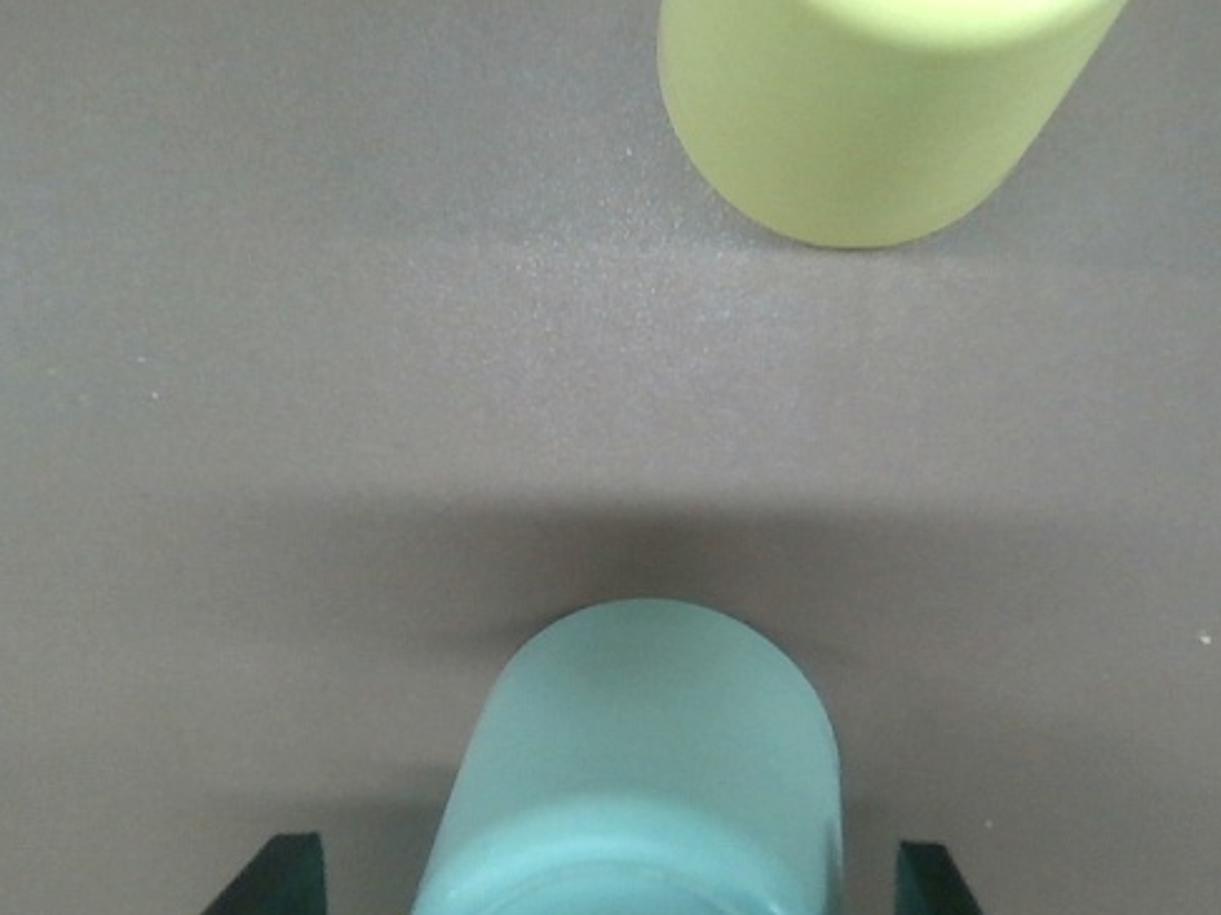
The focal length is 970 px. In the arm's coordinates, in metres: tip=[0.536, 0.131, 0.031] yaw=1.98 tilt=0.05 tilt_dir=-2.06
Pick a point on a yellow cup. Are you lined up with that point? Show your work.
Yellow cup: at (868, 58)
Spot straight below the gripper: (619, 865)
Error right in the picture ≈ 0.036 m
Error up in the picture ≈ 0.117 m
Picture right, in the arm's axes = (cos(yaw), sin(yaw)) = (cos(1.98), sin(1.98)) = (-0.398, 0.917)
Picture up, in the arm's axes = (-sin(yaw), cos(yaw)) = (-0.917, -0.398)
Move = error right × picture right + error up × picture up = 0.036 × (-0.398, 0.917) + 0.117 × (-0.917, -0.398) = (-0.122, -0.014) m
Target = tip + move = (0.536, 0.131) + (-0.122, -0.014) = (0.414, 0.117) m
Length of the move = √((-0.122)² + (-0.014)²) = 0.123 m
Lined up (within 0.02 m)? 0.123 ≥ 0.02, so no
